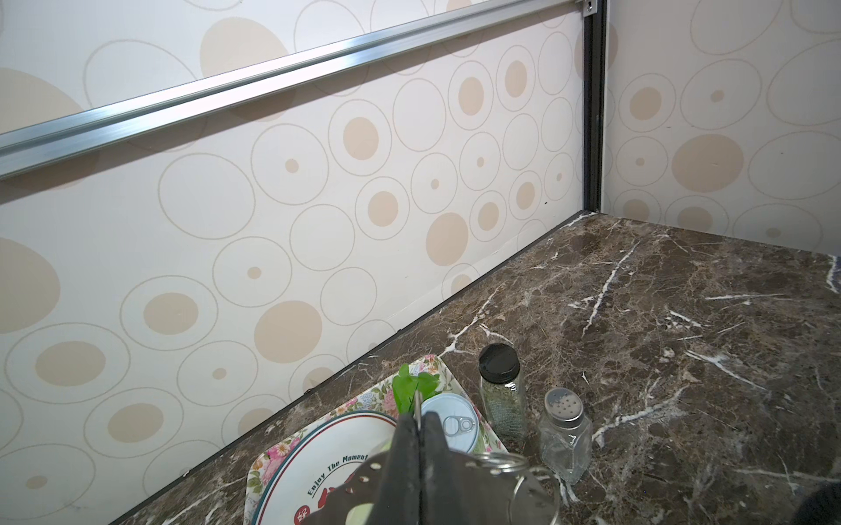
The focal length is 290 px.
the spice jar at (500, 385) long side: 4.3 in
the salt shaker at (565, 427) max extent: 3.7 in
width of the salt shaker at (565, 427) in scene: 1.8 in
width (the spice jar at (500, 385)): 1.8 in
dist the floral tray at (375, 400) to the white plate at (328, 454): 3.4 in
